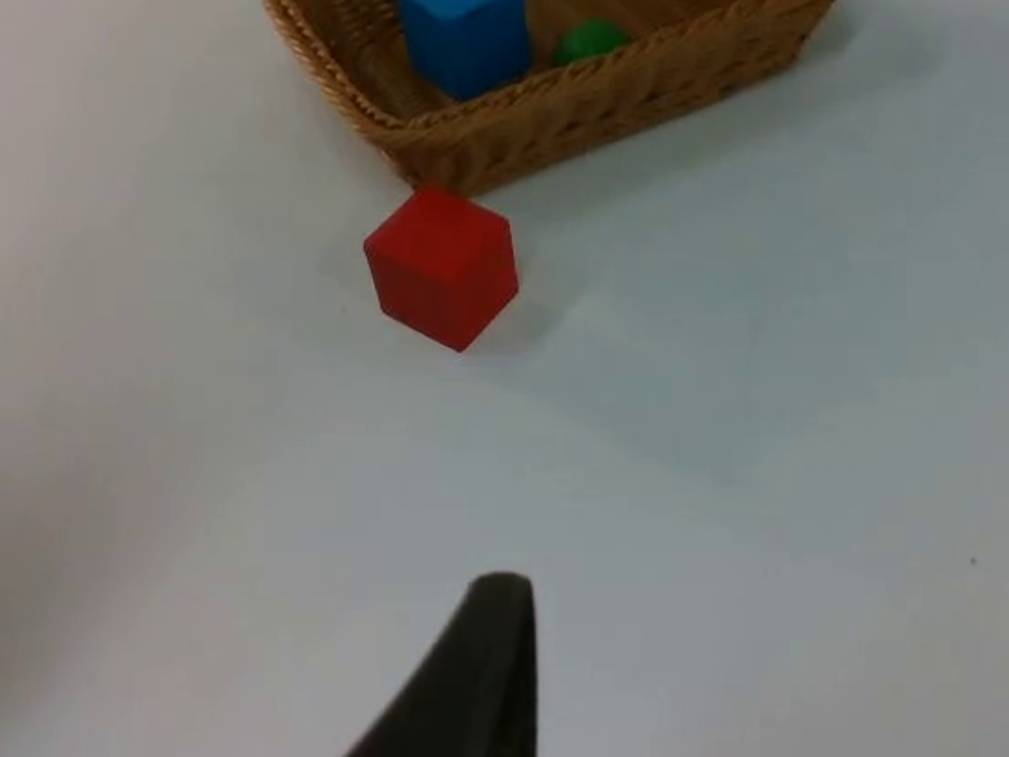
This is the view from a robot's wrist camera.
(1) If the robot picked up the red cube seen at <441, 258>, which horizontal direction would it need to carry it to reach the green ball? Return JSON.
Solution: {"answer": "right"}
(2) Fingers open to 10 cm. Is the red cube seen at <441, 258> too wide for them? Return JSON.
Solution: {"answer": false}
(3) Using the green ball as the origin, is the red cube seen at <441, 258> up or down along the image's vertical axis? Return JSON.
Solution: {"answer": "down"}
